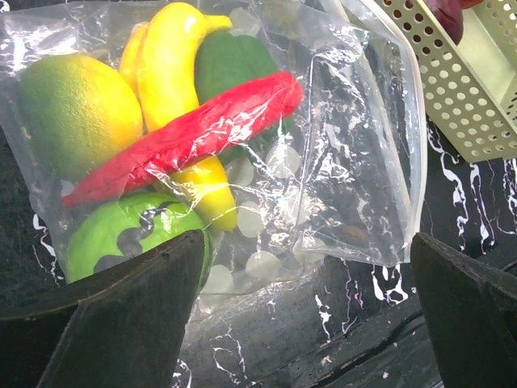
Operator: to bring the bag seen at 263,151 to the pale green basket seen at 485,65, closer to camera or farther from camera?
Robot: farther
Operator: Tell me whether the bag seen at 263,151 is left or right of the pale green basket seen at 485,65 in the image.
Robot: left
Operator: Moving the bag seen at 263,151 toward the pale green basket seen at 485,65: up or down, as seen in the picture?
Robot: up
